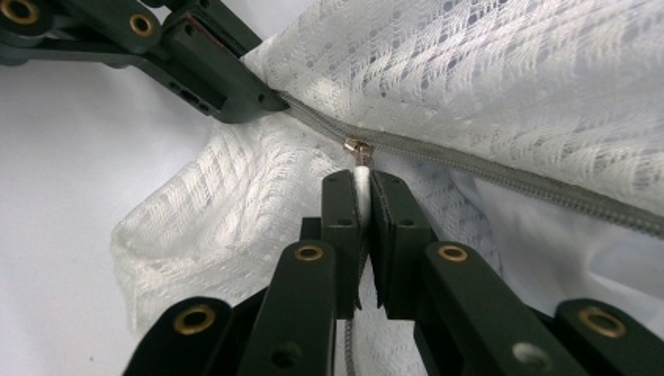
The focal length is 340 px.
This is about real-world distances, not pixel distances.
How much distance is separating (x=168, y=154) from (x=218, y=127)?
22mm

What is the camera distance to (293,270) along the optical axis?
5.7cm

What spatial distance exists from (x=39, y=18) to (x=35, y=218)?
83 millimetres

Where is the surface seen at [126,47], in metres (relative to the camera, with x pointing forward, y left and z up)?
(0.079, 0.048, 0.033)

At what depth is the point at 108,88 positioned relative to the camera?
5.28 inches

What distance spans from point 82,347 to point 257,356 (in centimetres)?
10.8

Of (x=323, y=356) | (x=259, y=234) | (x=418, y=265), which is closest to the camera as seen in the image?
(x=323, y=356)

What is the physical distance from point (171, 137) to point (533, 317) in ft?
0.419

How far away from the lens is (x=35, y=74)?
135 mm

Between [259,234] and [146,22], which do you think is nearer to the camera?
[146,22]

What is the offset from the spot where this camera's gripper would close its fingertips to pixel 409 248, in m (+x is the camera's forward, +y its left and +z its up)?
(-0.047, -0.006, -0.005)

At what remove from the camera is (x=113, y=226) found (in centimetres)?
12.2

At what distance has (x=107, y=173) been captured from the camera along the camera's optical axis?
0.415ft

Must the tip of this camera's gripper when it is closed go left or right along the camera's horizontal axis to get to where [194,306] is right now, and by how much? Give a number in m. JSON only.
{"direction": "left", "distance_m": 0.030}

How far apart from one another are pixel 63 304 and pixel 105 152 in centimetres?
5.5

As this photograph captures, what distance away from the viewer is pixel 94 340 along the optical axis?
0.371 feet

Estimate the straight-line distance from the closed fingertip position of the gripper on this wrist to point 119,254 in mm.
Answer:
82

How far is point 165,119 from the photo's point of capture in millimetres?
132

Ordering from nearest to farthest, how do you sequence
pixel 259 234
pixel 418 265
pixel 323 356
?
pixel 323 356
pixel 418 265
pixel 259 234

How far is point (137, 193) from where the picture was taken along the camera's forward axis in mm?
125

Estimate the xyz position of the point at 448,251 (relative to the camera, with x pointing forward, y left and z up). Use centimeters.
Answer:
(6.3, -2.2, -1.2)

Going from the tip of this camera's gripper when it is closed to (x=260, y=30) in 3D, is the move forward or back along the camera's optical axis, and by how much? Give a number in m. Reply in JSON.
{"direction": "forward", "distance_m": 0.029}

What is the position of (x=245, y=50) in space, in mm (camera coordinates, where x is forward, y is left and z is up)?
(104, 26, 42)

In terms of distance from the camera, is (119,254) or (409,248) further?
(119,254)

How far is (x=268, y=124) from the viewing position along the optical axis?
0.123 metres

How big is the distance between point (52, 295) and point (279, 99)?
0.103m
